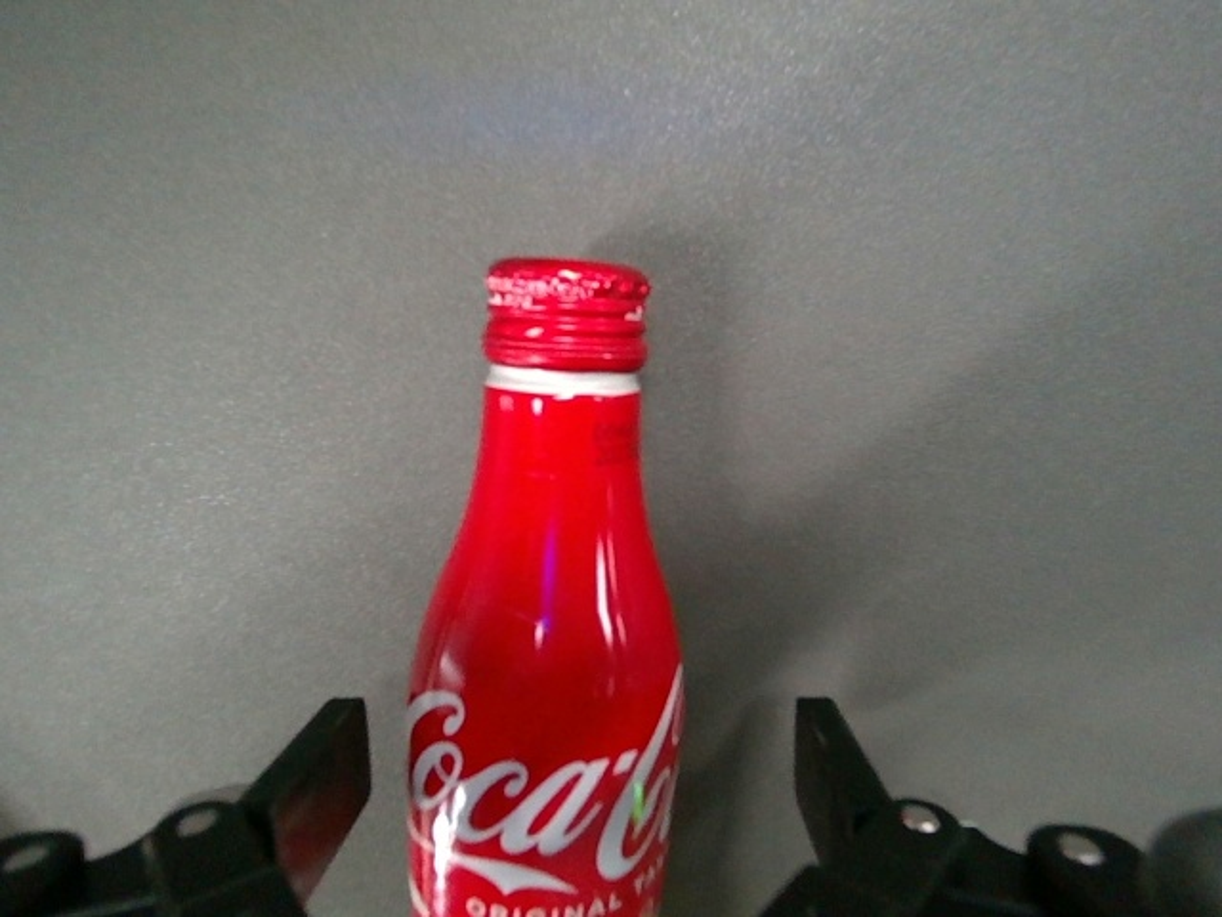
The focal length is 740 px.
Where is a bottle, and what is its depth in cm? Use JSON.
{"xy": [545, 688], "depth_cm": 11.9}
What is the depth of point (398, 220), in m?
0.148
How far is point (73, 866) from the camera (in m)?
0.093
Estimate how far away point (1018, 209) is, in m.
0.143
